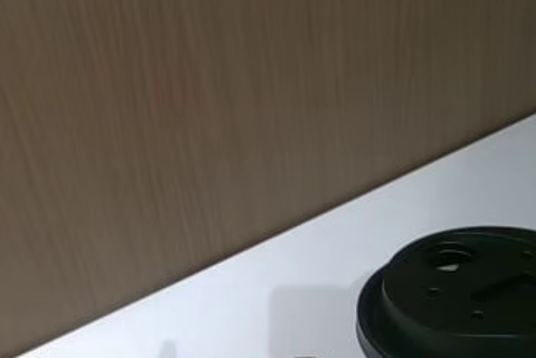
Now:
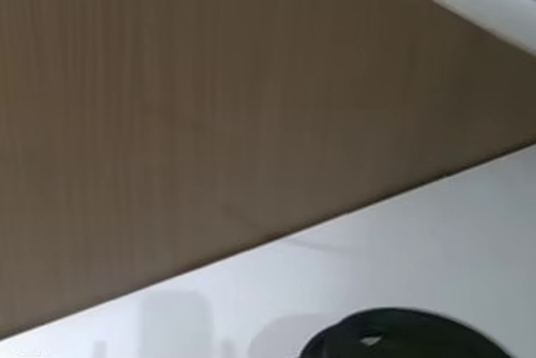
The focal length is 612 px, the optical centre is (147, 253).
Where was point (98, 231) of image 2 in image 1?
[168, 209]
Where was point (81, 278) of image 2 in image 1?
[157, 258]
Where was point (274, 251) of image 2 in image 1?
[358, 210]
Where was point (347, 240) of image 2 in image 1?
[437, 189]
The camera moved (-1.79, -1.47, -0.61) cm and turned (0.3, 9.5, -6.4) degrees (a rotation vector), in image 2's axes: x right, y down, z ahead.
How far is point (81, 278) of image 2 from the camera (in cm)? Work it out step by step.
Same point in image 1: (157, 258)
Lens distortion: small
Corrected for the turn = (157, 258) rotated by (-0.3, -9.5, 6.4) degrees = (54, 257)
Parallax in x = 54 − 81 = -27 px
Pixels from centre = 54 − 147 = -93 px
Depth = (focal length × move right − pixels from centre × move ahead) / parallax = (612 × (-1.79) − (-93) × (-0.61)) / (-27) = (-1095.48 − 56.73) / (-27) = -1152.21 / (-27) = 42.7 cm
